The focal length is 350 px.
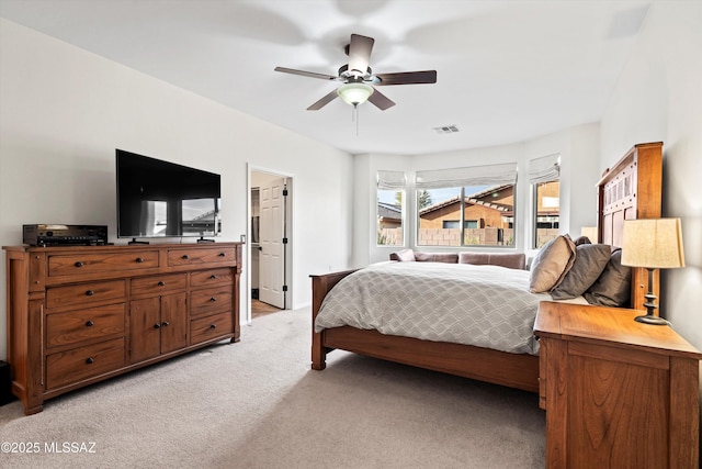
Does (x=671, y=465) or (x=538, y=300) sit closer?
(x=671, y=465)

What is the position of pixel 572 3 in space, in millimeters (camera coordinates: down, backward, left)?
(-1460, -2193, -1401)

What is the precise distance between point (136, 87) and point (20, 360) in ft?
7.73

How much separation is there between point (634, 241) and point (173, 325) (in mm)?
3253

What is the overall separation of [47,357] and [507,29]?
381 cm

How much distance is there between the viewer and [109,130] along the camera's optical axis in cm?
298

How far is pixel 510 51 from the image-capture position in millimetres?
2777

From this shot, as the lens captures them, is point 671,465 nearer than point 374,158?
Yes

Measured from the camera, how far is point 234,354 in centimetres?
327

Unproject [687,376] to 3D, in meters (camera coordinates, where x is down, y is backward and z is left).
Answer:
(0.51, -1.25, -1.22)

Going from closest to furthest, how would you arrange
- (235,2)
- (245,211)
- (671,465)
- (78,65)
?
(671,465), (235,2), (78,65), (245,211)

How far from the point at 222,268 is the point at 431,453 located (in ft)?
8.28

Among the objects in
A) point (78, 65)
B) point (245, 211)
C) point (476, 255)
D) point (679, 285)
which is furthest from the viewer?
point (476, 255)

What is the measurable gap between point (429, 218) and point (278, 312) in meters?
3.40

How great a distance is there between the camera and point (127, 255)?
2.62m

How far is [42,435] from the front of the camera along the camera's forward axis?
1939 millimetres

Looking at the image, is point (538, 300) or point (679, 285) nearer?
point (679, 285)

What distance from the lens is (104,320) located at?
2.50 m

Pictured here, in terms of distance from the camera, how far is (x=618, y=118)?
10.7 feet

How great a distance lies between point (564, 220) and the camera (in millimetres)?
4840

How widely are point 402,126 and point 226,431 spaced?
4.09 m

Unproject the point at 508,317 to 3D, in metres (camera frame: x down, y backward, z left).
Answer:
(0.54, -2.25, -1.02)

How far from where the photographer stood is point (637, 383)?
1.35 meters
